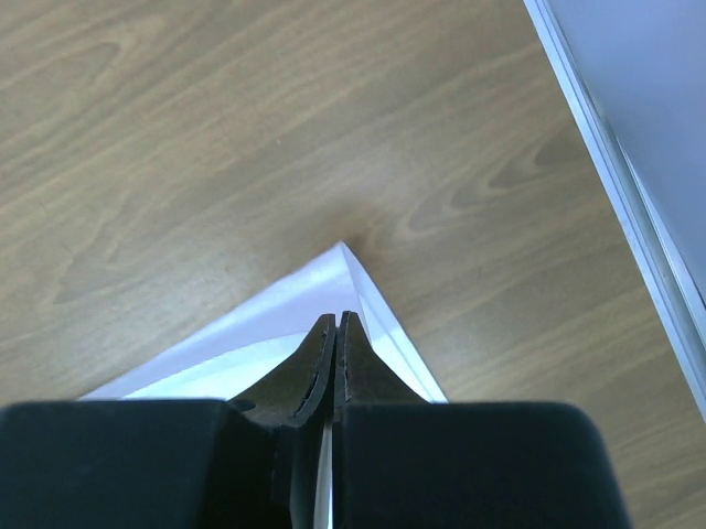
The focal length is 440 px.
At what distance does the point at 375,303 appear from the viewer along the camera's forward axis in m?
0.247

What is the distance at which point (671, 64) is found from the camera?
0.213 metres

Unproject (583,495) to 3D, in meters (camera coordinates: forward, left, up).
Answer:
(0.029, -0.016, -0.016)

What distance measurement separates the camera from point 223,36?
0.236m

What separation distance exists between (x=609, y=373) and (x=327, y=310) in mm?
167

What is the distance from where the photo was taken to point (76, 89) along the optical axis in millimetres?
240

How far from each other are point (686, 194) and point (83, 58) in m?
0.348

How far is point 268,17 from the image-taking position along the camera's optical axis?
0.235 metres

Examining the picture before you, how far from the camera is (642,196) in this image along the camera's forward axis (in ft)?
0.858

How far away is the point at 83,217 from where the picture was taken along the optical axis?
24.6cm

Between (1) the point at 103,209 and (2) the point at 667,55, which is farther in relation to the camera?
(1) the point at 103,209

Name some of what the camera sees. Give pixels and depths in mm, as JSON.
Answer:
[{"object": "metal side rail", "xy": [618, 189], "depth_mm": 258}]

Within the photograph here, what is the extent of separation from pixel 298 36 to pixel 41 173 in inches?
6.45

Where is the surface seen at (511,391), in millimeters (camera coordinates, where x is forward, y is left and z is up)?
(252, -91, -72)

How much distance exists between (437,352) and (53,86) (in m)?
0.262

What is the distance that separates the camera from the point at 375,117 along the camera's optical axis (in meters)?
0.239

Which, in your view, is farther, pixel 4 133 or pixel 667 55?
pixel 4 133
